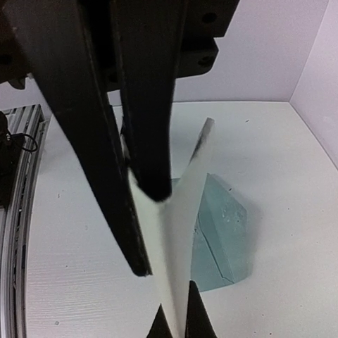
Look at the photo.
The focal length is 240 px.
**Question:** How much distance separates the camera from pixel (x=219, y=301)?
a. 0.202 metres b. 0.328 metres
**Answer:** b

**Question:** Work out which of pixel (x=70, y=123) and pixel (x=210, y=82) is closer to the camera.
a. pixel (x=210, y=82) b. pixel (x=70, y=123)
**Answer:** b

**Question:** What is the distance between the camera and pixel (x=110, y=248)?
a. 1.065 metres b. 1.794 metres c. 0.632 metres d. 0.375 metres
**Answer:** d

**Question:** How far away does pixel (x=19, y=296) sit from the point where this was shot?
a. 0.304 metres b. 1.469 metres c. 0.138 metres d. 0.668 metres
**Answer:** a

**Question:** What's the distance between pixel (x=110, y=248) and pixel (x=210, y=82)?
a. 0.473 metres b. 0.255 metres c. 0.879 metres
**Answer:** a

